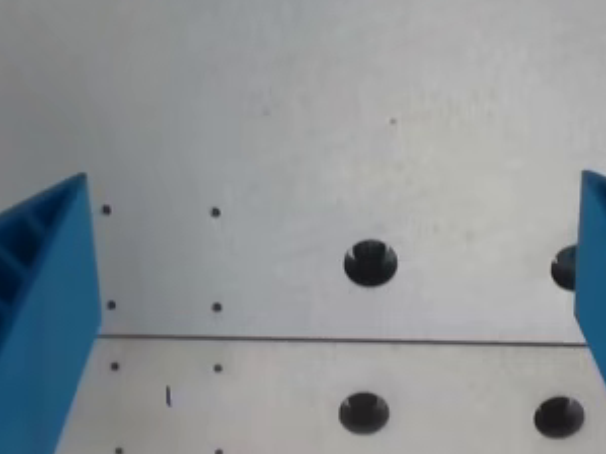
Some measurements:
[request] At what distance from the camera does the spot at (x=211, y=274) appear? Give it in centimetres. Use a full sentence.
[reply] From the lens, the spot at (x=211, y=274) is about 41.6 cm away.
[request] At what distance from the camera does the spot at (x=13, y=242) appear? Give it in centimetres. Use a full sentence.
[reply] From the lens, the spot at (x=13, y=242) is about 13.7 cm away.
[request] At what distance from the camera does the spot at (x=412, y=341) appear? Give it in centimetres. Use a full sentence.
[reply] From the lens, the spot at (x=412, y=341) is about 42.9 cm away.
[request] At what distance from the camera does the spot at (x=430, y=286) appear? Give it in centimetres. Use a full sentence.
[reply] From the lens, the spot at (x=430, y=286) is about 41.7 cm away.
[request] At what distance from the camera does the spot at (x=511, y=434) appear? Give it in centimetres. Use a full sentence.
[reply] From the lens, the spot at (x=511, y=434) is about 44.4 cm away.
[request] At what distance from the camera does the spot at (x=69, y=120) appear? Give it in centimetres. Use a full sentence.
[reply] From the lens, the spot at (x=69, y=120) is about 39.2 cm away.
